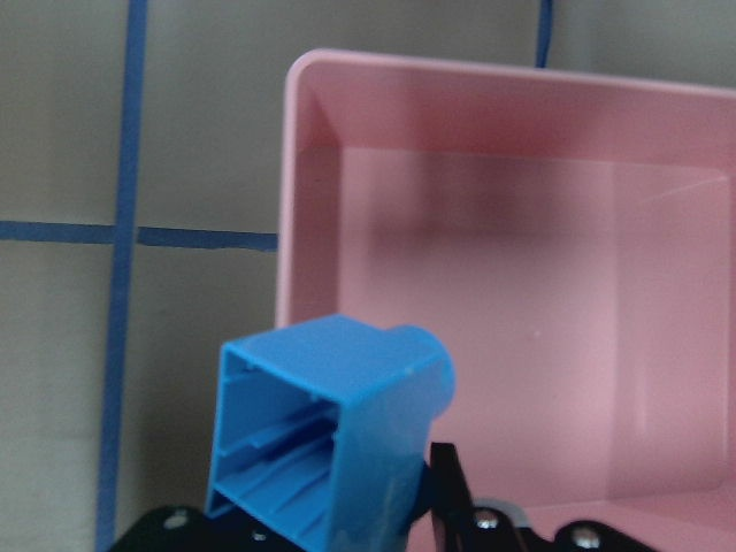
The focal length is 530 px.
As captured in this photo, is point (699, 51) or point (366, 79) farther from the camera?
point (699, 51)

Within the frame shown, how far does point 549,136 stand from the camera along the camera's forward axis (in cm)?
26.5

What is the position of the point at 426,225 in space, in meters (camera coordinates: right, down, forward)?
(0.028, -0.026, 0.283)

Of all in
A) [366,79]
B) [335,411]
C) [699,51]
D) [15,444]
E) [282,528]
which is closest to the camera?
[282,528]

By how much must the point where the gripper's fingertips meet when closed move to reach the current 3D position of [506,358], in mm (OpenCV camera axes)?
(61, -13, 130)

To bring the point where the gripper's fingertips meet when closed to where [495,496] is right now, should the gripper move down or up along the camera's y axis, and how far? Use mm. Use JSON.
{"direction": "down", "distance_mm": 62}

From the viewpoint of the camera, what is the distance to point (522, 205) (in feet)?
0.97

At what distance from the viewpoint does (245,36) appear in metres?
0.28

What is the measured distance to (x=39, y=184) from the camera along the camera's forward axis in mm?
264

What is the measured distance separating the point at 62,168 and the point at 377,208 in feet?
0.53

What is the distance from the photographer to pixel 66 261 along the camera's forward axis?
0.875 feet

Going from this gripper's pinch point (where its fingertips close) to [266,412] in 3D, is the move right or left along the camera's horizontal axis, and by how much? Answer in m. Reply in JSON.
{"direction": "left", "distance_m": 0.037}

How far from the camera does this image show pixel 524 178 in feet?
0.97

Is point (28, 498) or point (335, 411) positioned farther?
point (28, 498)

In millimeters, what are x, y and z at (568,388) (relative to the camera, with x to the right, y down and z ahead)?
(110, 64, 299)

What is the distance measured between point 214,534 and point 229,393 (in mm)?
28

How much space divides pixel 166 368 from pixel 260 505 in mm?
183

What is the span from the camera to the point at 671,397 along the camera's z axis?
1.036ft

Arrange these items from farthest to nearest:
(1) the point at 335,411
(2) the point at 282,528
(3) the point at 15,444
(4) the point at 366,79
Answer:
(3) the point at 15,444 > (4) the point at 366,79 > (1) the point at 335,411 > (2) the point at 282,528

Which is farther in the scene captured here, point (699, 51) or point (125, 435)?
point (699, 51)

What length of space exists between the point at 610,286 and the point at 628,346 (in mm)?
37

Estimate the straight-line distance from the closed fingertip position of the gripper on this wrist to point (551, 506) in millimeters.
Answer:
175

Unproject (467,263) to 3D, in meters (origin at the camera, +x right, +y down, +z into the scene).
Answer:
(0.051, -0.006, 0.287)

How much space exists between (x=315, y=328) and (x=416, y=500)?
0.05 m

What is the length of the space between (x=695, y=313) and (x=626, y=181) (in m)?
0.09

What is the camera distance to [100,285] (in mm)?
270

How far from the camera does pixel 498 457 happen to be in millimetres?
289
